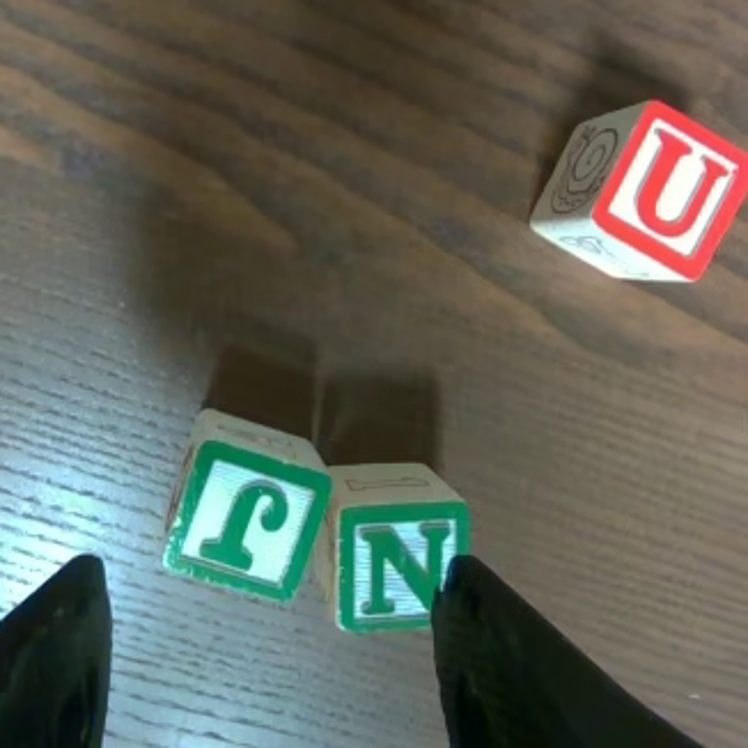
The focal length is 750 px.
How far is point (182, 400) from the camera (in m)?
0.184
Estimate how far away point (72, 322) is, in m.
0.180
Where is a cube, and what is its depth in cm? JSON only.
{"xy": [248, 503], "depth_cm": 15.7}
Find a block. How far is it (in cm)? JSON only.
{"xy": [652, 182], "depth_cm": 16.0}
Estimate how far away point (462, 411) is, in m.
0.192
